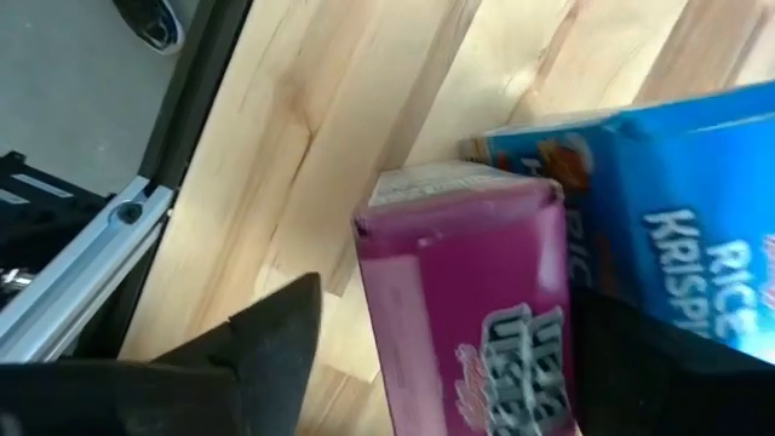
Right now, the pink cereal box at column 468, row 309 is 4 cm from the gripper tips.
